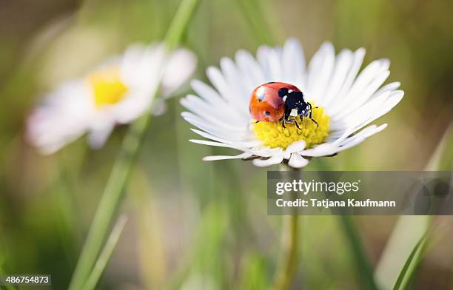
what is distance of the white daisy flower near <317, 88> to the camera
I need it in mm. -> 87
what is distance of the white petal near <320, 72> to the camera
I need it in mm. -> 87
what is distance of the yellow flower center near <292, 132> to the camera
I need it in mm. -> 81
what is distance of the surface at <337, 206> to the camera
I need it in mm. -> 84
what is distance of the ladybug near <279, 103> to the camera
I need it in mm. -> 80
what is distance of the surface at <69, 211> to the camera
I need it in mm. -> 107
